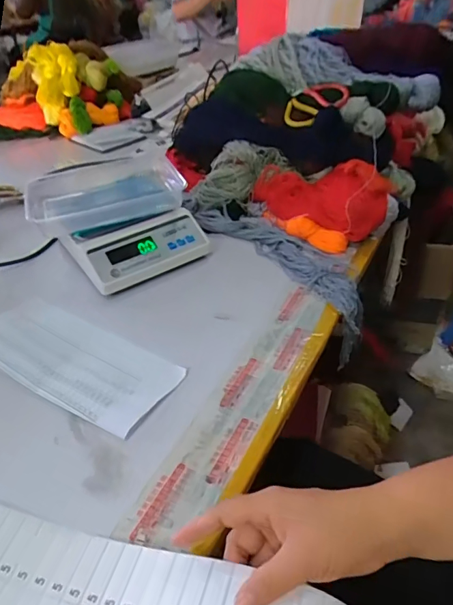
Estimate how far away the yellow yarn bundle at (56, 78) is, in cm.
127.6
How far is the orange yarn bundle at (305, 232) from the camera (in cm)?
73.5
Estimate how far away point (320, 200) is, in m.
0.69
